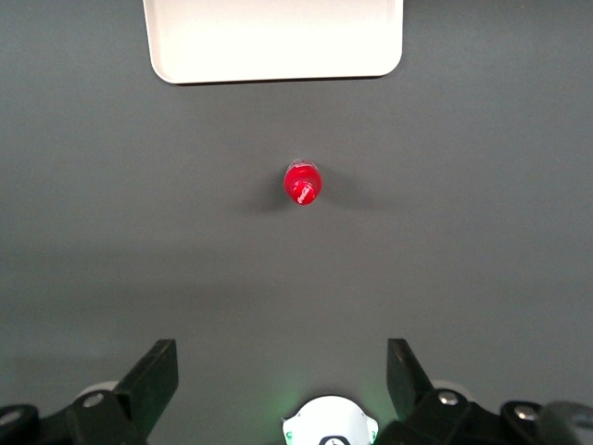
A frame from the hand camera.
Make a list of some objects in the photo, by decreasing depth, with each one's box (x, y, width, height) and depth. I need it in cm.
- white plastic device: [144, 0, 259, 83], 53.3 cm
- red bottle: [284, 159, 38, 46], 43.7 cm

